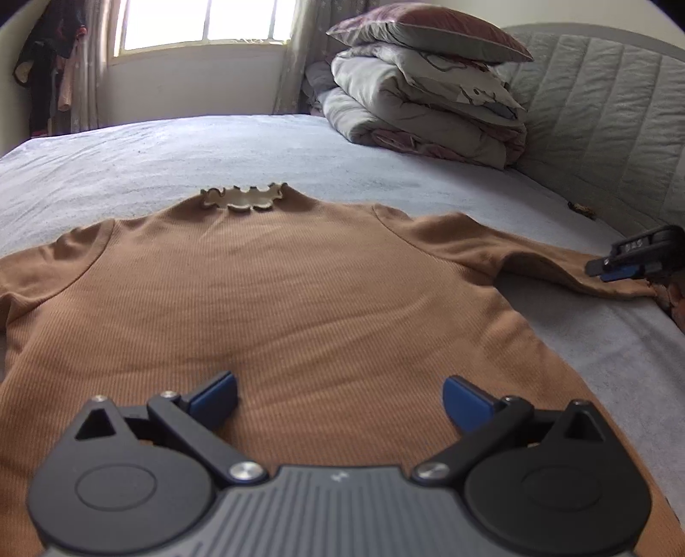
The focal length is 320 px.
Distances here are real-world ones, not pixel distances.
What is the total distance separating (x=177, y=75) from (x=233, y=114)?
55.3cm

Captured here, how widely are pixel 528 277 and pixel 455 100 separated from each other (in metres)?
0.595

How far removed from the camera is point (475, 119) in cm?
70.9

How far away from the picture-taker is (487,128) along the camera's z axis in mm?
739

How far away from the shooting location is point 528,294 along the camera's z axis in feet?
0.821

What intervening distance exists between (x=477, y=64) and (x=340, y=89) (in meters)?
0.523

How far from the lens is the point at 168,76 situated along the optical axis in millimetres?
1598

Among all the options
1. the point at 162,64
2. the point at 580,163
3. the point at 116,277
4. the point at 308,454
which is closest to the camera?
the point at 308,454

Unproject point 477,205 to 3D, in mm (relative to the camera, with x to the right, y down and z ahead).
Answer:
(213, -147, 447)

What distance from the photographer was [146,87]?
1.584 m

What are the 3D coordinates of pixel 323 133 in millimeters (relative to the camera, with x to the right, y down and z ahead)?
(-45, -482, 831)

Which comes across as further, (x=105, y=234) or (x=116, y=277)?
(x=105, y=234)

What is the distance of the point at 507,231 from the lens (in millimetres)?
380

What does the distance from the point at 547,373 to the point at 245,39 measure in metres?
2.547

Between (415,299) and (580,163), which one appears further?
(580,163)

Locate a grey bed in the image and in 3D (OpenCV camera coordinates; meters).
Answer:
(214, 145), at (-0.266, -0.329, 0.584)

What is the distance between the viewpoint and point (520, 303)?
0.237 metres

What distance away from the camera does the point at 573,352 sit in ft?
0.636
